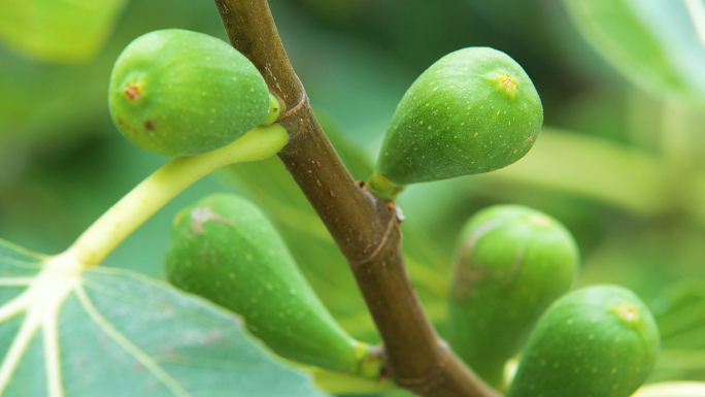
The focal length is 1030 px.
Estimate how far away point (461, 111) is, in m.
0.188
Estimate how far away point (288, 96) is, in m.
0.193
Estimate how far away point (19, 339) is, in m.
0.184
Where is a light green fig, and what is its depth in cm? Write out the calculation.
Pixel: (255, 280)
Opposite edges: (180, 212), (354, 369)
Size in pixels = √((354 − 180)² + (369 − 212)²) = 234 px
True size ≈ 5.0 cm
Depth = focal length × true size ÷ size in pixels = 1030 × 5.0 ÷ 234 = 22.0 cm
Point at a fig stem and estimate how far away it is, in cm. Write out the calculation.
Pixel: (168, 190)
Opposite edges: (67, 252), (277, 124)
Size in pixels = √((277 − 67)² + (252 − 124)²) = 246 px
True size ≈ 4.4 cm
Depth = focal length × true size ÷ size in pixels = 1030 × 4.4 ÷ 246 = 18.4 cm
